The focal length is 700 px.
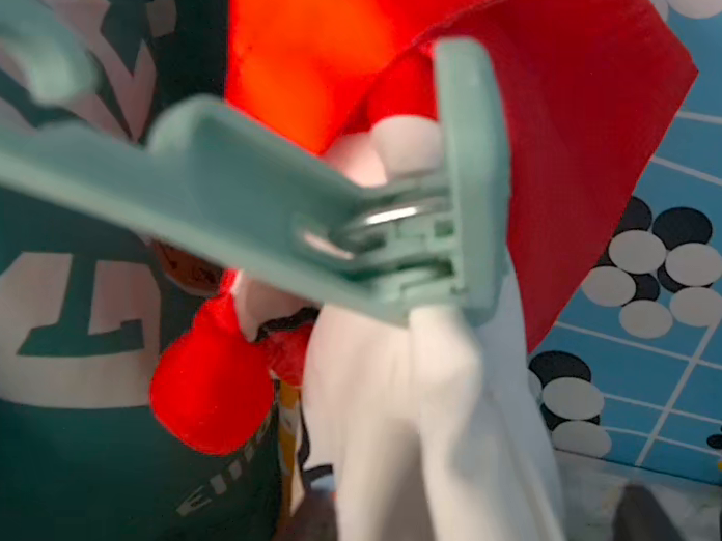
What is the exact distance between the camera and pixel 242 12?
10.7 centimetres

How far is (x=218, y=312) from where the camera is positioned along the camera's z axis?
13.7 cm

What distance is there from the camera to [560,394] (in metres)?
0.623

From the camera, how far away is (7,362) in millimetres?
176

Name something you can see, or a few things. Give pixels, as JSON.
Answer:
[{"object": "white jacket", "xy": [447, 493]}, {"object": "pale green clothespin", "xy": [245, 193]}]

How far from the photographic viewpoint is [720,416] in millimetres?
584

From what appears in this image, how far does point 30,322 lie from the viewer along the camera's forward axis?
176 millimetres
